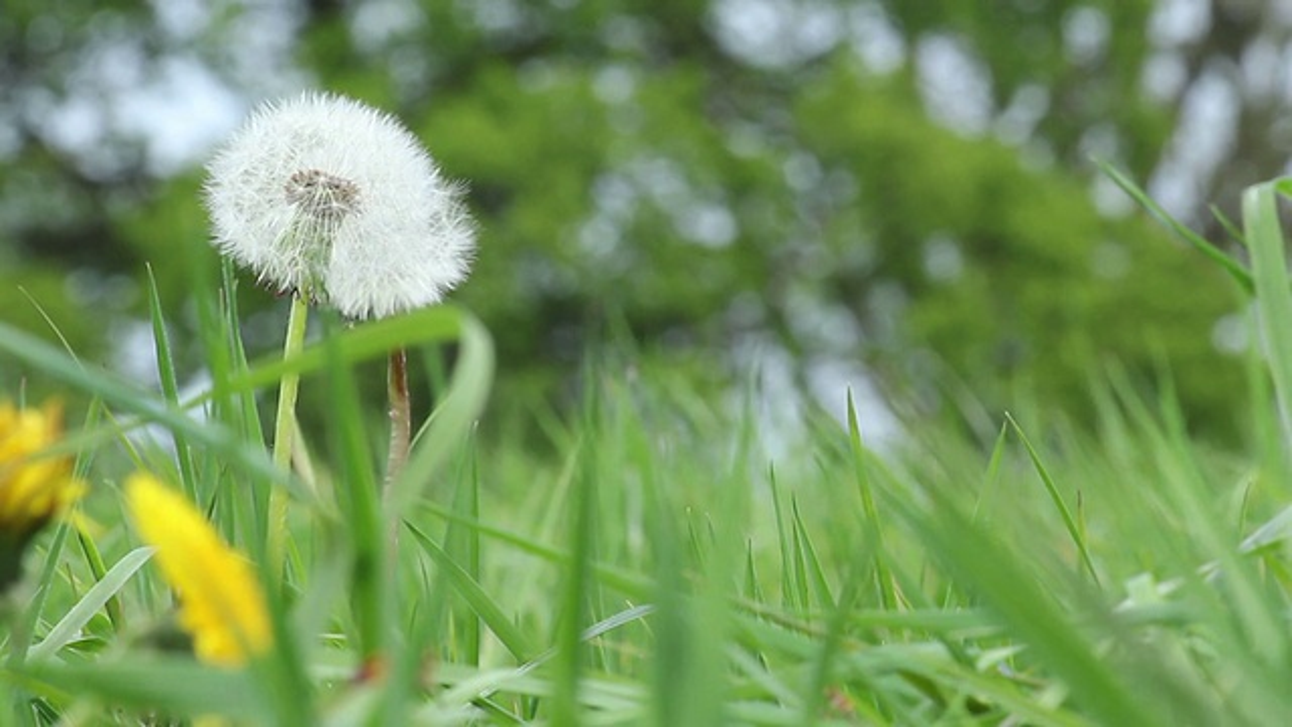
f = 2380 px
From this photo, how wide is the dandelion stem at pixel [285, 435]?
4mm
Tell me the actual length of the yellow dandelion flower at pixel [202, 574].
33mm
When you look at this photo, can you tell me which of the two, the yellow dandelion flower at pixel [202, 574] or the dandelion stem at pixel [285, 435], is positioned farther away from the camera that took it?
the dandelion stem
